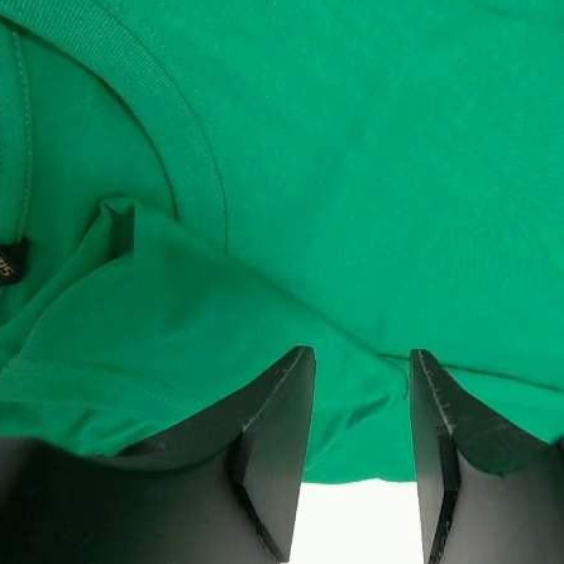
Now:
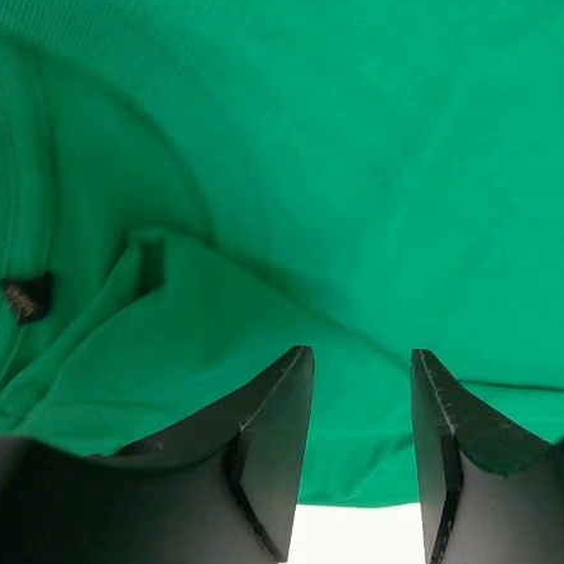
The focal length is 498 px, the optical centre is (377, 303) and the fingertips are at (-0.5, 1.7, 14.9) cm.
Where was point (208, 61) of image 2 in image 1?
[174, 51]
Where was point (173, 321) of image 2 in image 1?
[141, 284]
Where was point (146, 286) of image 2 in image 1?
[116, 251]
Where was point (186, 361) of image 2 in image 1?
[152, 324]
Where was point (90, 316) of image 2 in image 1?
[63, 277]
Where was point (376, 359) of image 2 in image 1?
[328, 332]
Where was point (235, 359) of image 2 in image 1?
[197, 325]
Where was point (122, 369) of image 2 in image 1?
[92, 329]
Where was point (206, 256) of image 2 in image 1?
[171, 226]
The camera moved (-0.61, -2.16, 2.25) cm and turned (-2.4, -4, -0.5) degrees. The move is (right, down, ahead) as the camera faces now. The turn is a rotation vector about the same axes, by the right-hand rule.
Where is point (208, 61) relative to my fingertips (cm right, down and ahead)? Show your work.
Match in image 1: (174, 51)
Lens distortion: small
Without the rotation = (174, 51) rotated by (2.4, 4, 0.5) degrees = (212, 29)
Parallax in y = 29 - 61 = -32 px
Pixels from centre = 29 - 303 = -274 px
Depth = (focal length * move down - pixels from centre * move ahead) / parallax = (498 * (-2.16) - (-274) * 2.25) / (-32) = (-1075.68 - (-616.5)) / (-32) = -459.18 / (-32) = 14.3 cm
Right of the camera = (x - centre x) * depth / focal length = (208 - 377) * 14.3 / 498 = -4.9 cm
Down from the camera = (y - centre y) * depth / focal length = (61 - 303) * 14.3 / 498 = -6.9 cm
Offset = (right, down, depth) - fingertips = (-4.9, -6.9, 14.3) - (-0.5, 1.7, 14.9) = (-4.4, -8.6, -0.6) cm
Is that point where the fingertips would close? no
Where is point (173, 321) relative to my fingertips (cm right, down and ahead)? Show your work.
Match in image 1: (141, 284)
Lens distortion: small
Without the rotation = (141, 284) rotated by (2.4, 4, 0.5) degrees = (182, 262)
Parallax in y = 262 - 321 = -59 px
Pixels from centre = 262 - 303 = -41 px
Depth = (focal length * move down - pixels from centre * move ahead) / parallax = (498 * (-2.16) - (-41) * 2.25) / (-59) = (-1075.68 - (-92.25)) / (-59) = -983.43 / (-59) = 16.7 cm
Right of the camera = (x - centre x) * depth / focal length = (173 - 377) * 16.7 / 498 = -6.8 cm
Down from the camera = (y - centre y) * depth / focal length = (321 - 303) * 16.7 / 498 = 0.6 cm
Offset = (right, down, depth) - fingertips = (-6.8, 0.6, 16.7) - (-0.5, 1.7, 14.9) = (-6.3, -1.1, 1.8) cm
Is that point where the fingertips would close? no
